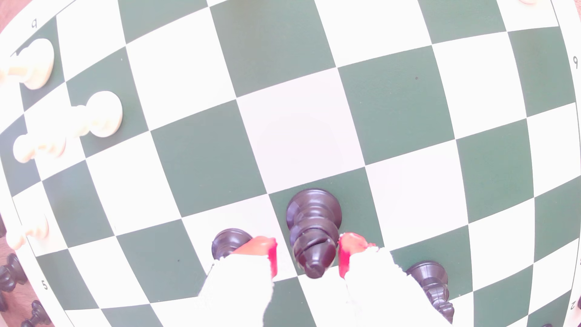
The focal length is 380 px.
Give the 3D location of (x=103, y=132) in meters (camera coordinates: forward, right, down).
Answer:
(0.129, -0.081, -0.015)

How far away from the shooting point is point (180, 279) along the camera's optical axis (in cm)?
15.1

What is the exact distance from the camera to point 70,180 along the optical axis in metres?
0.141

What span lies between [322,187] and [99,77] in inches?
4.07

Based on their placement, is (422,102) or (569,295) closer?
(422,102)

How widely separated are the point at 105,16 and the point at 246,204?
0.101 m

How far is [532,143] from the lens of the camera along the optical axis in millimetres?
134

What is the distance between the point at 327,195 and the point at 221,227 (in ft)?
0.146

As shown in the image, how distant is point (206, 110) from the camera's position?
0.435ft

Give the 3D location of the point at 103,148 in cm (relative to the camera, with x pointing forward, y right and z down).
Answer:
(13.7, -8.6, -1.0)

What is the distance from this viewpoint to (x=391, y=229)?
0.471 feet

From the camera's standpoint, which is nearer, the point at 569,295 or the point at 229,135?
the point at 229,135

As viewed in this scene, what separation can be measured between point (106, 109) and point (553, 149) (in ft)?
0.631

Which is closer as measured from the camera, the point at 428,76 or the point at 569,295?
the point at 428,76

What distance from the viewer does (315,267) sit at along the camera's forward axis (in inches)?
4.18

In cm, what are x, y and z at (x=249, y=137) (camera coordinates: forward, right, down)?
(13.5, -2.0, -1.2)

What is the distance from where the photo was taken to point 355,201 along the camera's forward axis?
141mm

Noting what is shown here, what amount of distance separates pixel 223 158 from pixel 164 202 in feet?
0.106

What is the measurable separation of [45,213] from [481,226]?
0.693 feet

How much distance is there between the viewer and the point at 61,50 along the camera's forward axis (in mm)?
125

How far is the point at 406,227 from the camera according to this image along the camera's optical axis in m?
0.143
